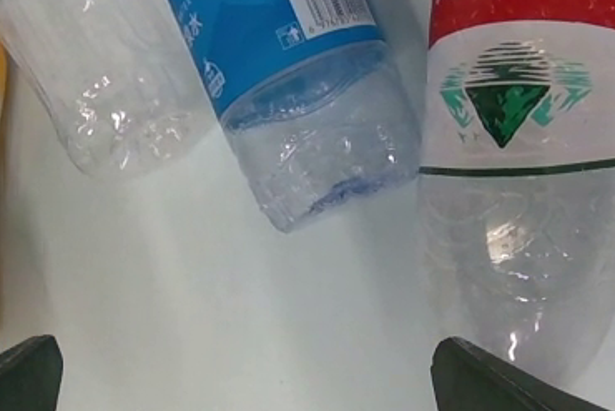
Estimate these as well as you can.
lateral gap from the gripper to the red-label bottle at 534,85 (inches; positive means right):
3
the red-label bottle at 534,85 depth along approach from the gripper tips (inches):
2
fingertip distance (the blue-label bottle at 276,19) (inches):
4
